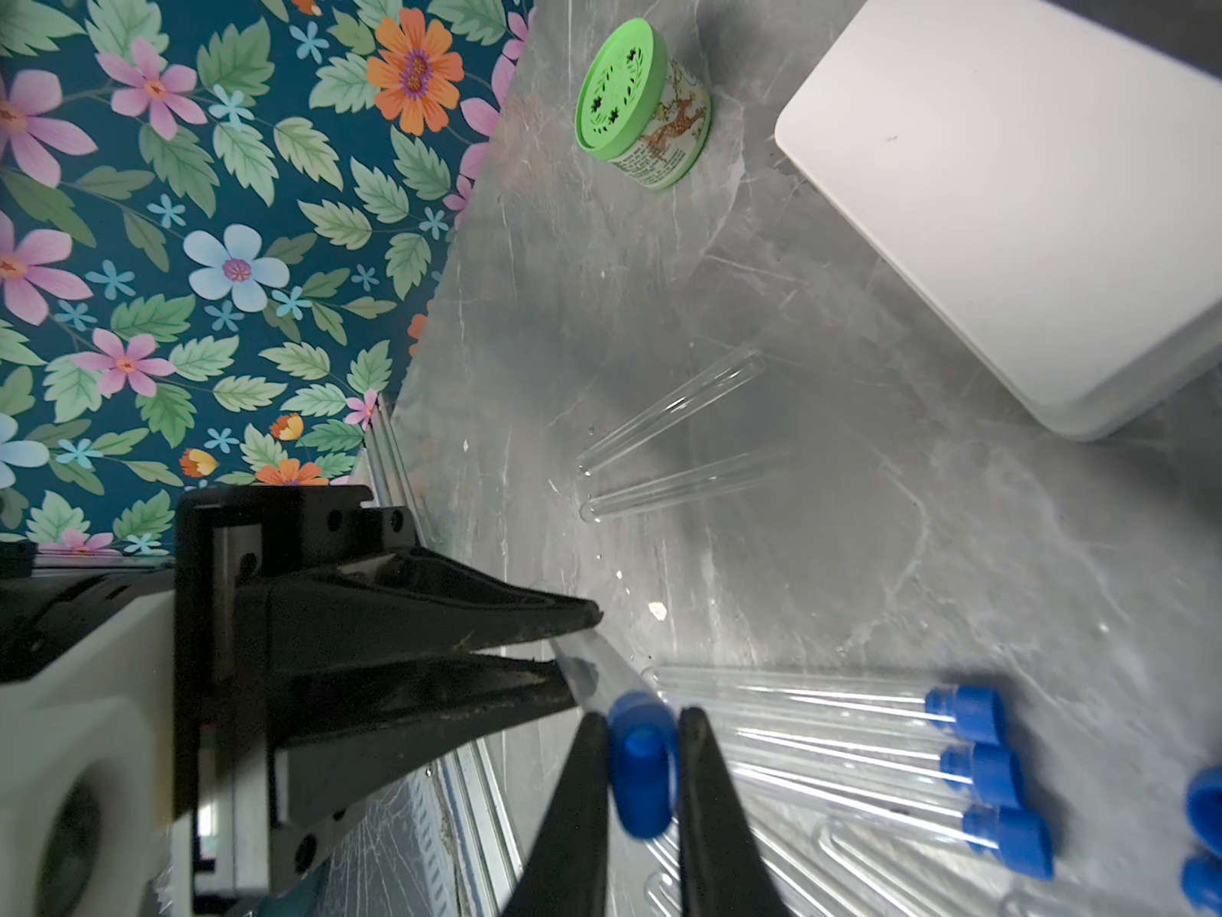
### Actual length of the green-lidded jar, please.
It's 8cm long.

